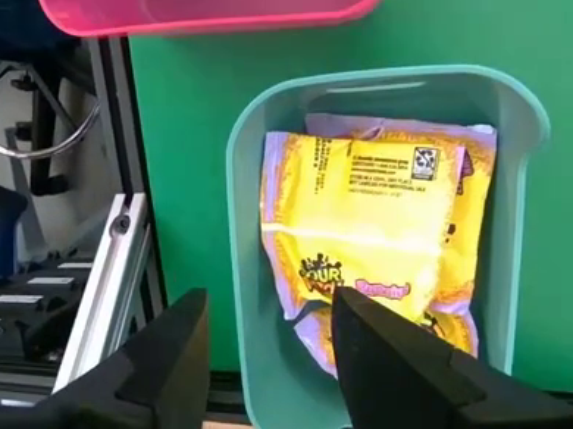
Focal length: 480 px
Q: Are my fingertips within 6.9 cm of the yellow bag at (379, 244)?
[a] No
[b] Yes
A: [a]
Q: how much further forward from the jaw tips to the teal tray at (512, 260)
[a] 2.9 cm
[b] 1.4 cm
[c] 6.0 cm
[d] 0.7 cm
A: [c]
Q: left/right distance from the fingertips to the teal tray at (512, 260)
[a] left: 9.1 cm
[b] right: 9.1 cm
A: [b]
